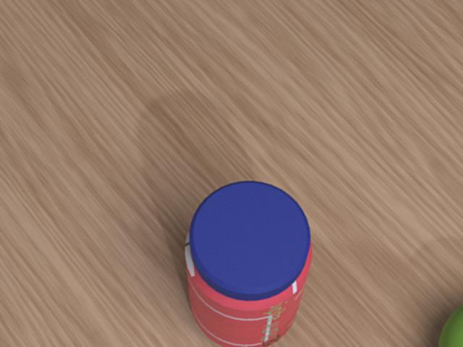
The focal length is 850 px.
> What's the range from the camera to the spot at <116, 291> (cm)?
49.6 centimeters
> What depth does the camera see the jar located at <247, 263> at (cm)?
39.5 centimeters
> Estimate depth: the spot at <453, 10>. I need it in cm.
58.7 centimeters
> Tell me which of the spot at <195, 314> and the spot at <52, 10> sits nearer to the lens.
the spot at <195, 314>
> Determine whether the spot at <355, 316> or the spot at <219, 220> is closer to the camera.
the spot at <219, 220>
